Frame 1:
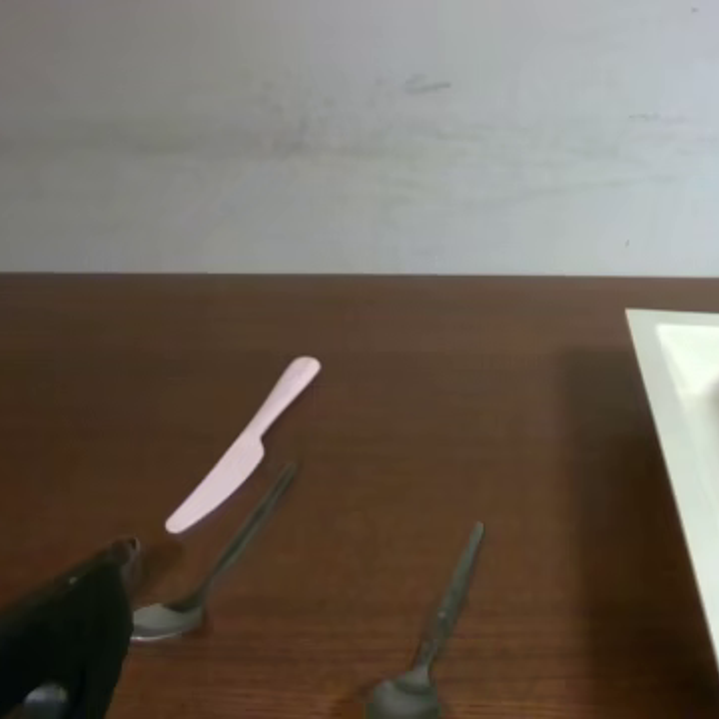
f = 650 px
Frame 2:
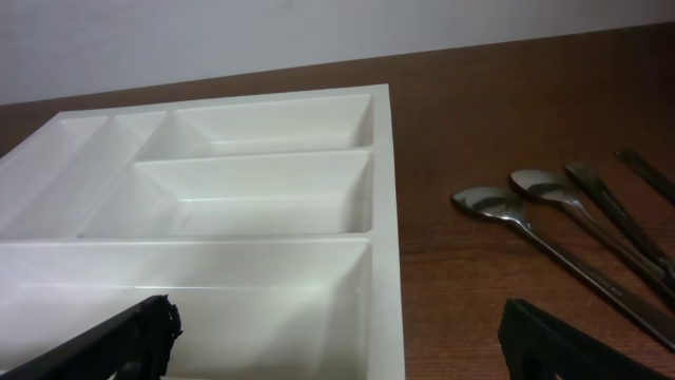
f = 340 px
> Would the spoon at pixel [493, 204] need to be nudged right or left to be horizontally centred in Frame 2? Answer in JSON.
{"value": "left"}
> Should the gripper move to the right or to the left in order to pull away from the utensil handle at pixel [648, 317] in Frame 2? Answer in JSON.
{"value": "left"}
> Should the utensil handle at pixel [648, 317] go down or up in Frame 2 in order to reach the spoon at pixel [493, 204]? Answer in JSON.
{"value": "up"}
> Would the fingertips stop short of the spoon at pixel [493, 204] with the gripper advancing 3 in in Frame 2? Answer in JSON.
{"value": true}
